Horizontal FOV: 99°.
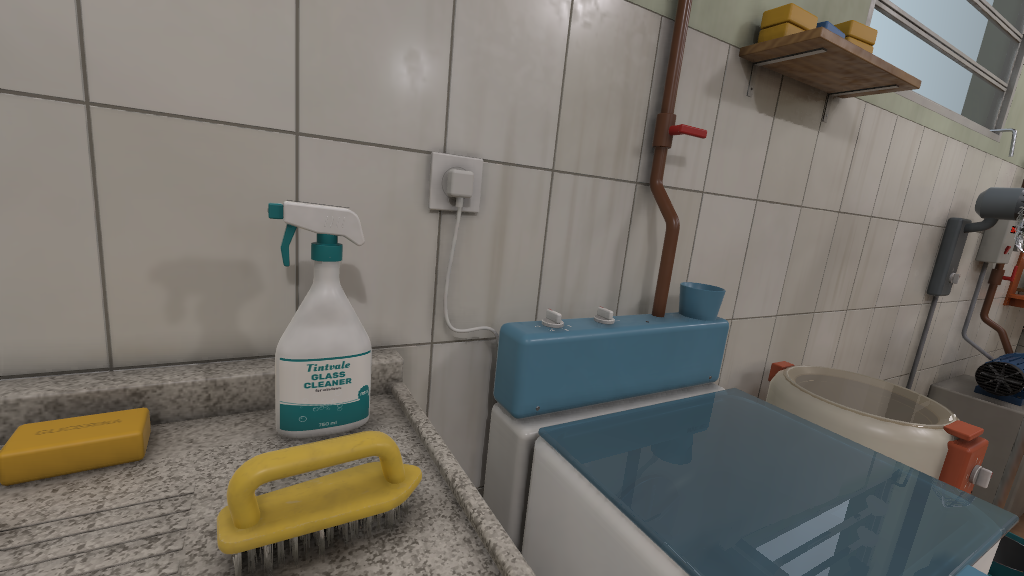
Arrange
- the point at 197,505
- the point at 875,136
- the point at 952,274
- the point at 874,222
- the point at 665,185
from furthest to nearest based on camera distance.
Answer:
1. the point at 952,274
2. the point at 874,222
3. the point at 875,136
4. the point at 665,185
5. the point at 197,505

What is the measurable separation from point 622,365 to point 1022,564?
1.698 m

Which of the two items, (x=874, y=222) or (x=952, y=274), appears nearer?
(x=874, y=222)

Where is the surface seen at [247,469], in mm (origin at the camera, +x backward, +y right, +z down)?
(-328, -198, 136)

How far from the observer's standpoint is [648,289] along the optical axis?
0.945 m

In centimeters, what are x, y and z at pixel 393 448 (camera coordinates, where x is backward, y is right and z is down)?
(-38.7, -10.5, 14.2)

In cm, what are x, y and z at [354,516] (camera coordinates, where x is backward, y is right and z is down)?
(-35.9, -12.9, 18.7)

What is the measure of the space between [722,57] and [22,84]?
1063 mm

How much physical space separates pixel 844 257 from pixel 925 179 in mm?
500

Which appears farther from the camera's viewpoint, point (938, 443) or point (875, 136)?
point (875, 136)

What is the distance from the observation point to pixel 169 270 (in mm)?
530

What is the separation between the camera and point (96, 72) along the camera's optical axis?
46.2 cm

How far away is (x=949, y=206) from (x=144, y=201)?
7.722 feet

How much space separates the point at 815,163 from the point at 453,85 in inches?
39.85

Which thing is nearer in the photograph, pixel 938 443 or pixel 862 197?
pixel 938 443

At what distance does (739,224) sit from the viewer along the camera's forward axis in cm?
104.8

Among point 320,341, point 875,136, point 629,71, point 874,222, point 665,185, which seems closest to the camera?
point 320,341

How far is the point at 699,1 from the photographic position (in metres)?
0.836

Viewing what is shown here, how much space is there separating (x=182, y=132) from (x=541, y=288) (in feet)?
1.830

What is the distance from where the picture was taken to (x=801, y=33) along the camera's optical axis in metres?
0.810

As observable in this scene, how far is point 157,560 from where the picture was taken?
336 mm

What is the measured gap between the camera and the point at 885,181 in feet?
4.436

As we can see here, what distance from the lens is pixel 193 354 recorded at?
22.10 inches
